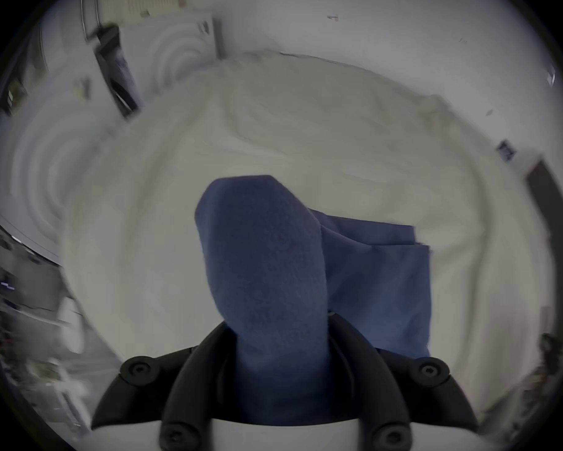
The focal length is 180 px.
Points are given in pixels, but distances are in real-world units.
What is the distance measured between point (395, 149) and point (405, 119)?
0.17 metres

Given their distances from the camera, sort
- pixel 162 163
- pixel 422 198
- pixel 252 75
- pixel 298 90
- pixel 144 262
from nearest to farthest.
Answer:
pixel 144 262, pixel 422 198, pixel 162 163, pixel 298 90, pixel 252 75

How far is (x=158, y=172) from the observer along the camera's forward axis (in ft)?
0.73

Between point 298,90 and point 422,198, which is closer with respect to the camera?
point 422,198

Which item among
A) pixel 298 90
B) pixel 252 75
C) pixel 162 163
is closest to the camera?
pixel 162 163

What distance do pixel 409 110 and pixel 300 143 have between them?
369 millimetres

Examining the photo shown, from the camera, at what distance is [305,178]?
204mm

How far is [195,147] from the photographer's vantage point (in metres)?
0.24

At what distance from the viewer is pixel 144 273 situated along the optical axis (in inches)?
6.40

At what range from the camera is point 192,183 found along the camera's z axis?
209 mm

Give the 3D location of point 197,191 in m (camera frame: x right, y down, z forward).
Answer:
(-0.106, -0.043, 0.203)

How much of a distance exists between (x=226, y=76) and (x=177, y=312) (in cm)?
60.8

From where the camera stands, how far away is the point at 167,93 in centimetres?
48.4

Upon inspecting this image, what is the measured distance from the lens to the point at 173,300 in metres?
0.15

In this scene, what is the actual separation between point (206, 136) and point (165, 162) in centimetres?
8.0

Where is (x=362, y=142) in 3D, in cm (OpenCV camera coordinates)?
(12.3, -12.7, 23.1)

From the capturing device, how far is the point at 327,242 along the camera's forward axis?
0.544 ft

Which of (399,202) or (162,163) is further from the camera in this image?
(162,163)

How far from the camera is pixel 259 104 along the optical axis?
0.948 ft

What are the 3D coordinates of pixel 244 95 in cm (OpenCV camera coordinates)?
(-8.1, -28.5, 31.2)

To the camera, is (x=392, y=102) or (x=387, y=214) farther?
(x=392, y=102)

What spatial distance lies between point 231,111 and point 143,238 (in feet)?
0.88

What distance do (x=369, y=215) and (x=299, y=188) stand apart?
8.5 cm
